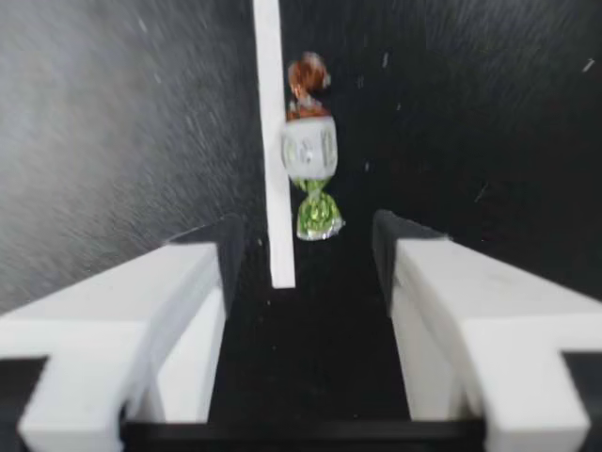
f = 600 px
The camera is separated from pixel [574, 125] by 0.221 meters.
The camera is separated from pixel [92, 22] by 0.226 meters.
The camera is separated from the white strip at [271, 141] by 0.223 meters.
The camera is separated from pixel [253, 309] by 0.227 meters.
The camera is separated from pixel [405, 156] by 0.222 meters.
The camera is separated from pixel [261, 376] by 0.228 meters.
